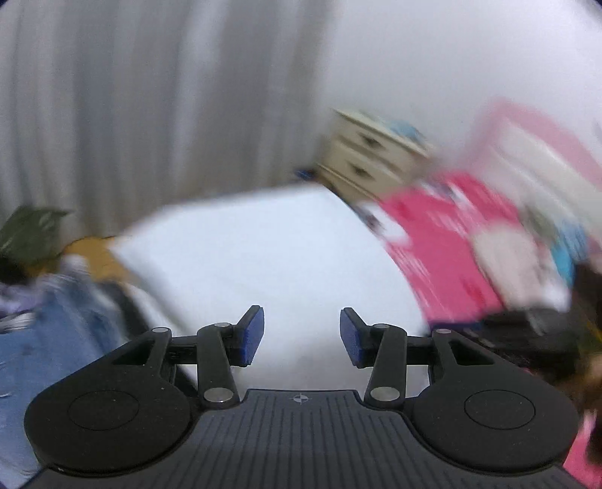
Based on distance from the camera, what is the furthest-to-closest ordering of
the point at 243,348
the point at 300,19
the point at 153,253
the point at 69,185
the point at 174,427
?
the point at 300,19, the point at 69,185, the point at 153,253, the point at 243,348, the point at 174,427

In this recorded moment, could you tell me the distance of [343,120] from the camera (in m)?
1.481

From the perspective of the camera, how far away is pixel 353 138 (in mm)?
1485

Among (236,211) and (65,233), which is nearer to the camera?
(236,211)

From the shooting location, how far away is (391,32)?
121.0 centimetres

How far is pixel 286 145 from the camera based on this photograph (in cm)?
148.3

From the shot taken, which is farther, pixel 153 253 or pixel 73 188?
pixel 73 188

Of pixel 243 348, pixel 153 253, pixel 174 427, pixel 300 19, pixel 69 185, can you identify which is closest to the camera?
pixel 174 427

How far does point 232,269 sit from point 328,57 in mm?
1610

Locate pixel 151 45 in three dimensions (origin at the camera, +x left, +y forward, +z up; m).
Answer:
(0.549, 0.724, 0.743)

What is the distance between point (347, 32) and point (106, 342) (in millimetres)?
1750

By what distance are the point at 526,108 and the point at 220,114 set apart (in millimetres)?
1583

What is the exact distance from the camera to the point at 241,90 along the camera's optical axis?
3.693 feet

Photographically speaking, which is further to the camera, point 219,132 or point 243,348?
point 219,132

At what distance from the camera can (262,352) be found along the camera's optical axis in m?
0.196

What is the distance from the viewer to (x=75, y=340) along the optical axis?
0.145 meters

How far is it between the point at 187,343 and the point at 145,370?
0.084 ft

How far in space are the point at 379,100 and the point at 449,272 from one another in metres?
1.313

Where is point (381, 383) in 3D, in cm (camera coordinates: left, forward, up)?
(-2.0, 6.7, -3.4)

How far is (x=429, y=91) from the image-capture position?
1.369 m

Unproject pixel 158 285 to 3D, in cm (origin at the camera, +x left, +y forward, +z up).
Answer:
(11.1, 20.0, -2.6)

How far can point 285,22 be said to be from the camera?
1013 mm

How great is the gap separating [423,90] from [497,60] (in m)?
0.518
